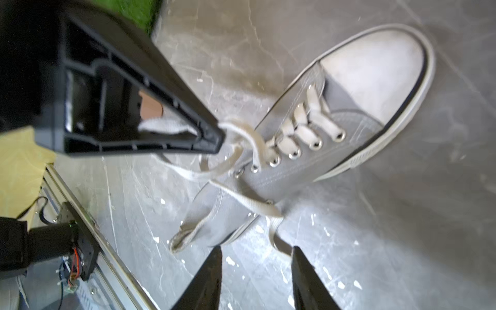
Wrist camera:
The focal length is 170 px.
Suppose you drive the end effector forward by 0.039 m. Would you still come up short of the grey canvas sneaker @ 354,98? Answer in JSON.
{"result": true}
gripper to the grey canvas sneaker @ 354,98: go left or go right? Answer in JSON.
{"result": "right"}
